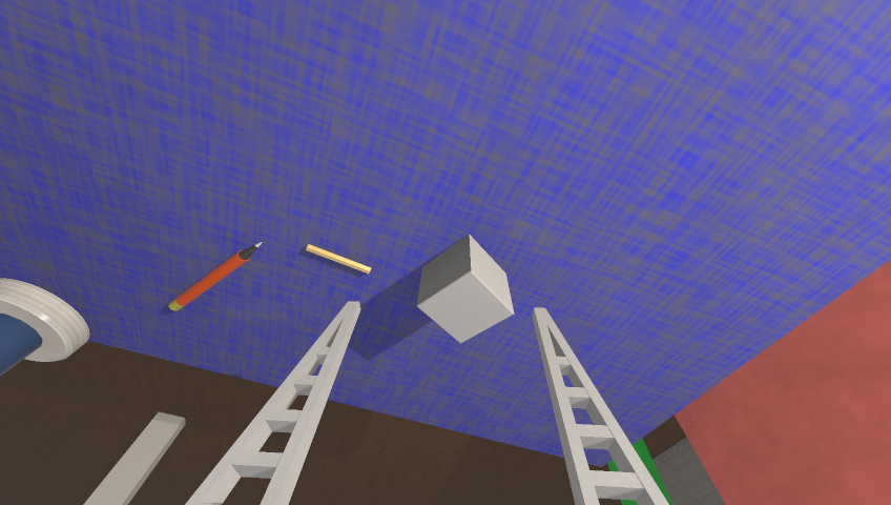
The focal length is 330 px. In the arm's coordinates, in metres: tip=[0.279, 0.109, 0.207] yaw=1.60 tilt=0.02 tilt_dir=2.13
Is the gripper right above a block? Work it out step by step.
Block: pixel (464, 290)
Spot straight below the gripper: (451, 197)
Offset right in the picture ~ 0.011 m
Offset up in the picture ~ -0.045 m
Picture right, in the arm's axes = (cos(yaw), sin(yaw)) = (cos(1.60), sin(1.60)) = (-0.029, 1.000)
Picture up, in the arm's axes = (-sin(yaw), cos(yaw)) = (-1.000, -0.029)
Move = offset right * picture right + offset up * picture up = 0.011 * (-0.029, 1.000) + (-0.045) * (-1.000, -0.029) = (0.045, 0.012) m
Target = tip + move = (0.279, 0.109) + (0.045, 0.012) = (0.324, 0.121) m
Distance to move = sqrt(0.045**2 + 0.012**2) = 0.047 m
Lined up (within 0.02 m)? 0.047 >= 0.02, so no
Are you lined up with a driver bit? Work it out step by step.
Driver bit: pixel (338, 258)
Spot straight below the gripper: (451, 197)
Offset right in the picture ~ -0.088 m
Offset up in the picture ~ -0.050 m
Picture right, in the arm's axes = (cos(yaw), sin(yaw)) = (cos(1.60), sin(1.60)) = (-0.029, 1.000)
Picture up, in the arm's axes = (-sin(yaw), cos(yaw)) = (-1.000, -0.029)
Move = offset right * picture right + offset up * picture up = -0.088 * (-0.029, 1.000) + (-0.050) * (-1.000, -0.029) = (0.053, -0.087) m
Target = tip + move = (0.279, 0.109) + (0.053, -0.087) = (0.332, 0.022) m
Distance to move = sqrt(0.053**2 + (-0.087)**2) = 0.102 m
Lined up (within 0.02 m)? 0.102 >= 0.02, so no
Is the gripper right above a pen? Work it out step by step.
Pen: pixel (213, 278)
Spot straight below the gripper: (451, 197)
Offset right in the picture ~ -0.193 m
Offset up in the picture ~ -0.068 m
Picture right, in the arm's axes = (cos(yaw), sin(yaw)) = (cos(1.60), sin(1.60)) = (-0.029, 1.000)
Picture up, in the arm's axes = (-sin(yaw), cos(yaw)) = (-1.000, -0.029)
Move = offset right * picture right + offset up * picture up = -0.193 * (-0.029, 1.000) + (-0.068) * (-1.000, -0.029) = (0.074, -0.191) m
Target = tip + move = (0.279, 0.109) + (0.074, -0.191) = (0.353, -0.082) m
Distance to move = sqrt(0.074**2 + (-0.191)**2) = 0.205 m
Lined up (within 0.02 m)? 0.205 >= 0.02, so no
